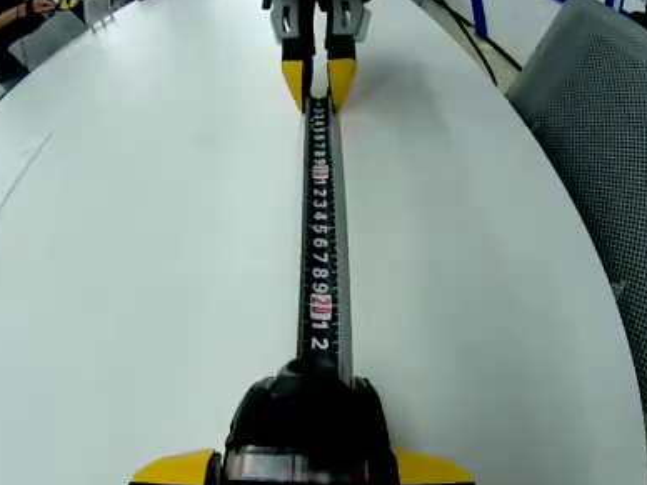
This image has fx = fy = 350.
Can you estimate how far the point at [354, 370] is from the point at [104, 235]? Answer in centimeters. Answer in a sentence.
Taking depth into account, the point at [104, 235] and the point at [354, 370] are 21.4 centimeters apart.
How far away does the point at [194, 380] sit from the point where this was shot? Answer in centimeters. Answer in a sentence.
In camera coordinates, the point at [194, 380] has a depth of 16.7 centimeters.
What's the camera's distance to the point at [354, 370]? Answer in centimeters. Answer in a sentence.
The point at [354, 370] is at a depth of 16.9 centimeters.
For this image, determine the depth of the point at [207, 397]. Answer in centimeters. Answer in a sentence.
The distance from the camera to the point at [207, 397] is 16.1 centimeters.
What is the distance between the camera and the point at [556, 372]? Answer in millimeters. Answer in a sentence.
The estimated depth of the point at [556, 372] from the camera is 158 millimeters.
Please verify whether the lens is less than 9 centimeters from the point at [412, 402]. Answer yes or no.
no
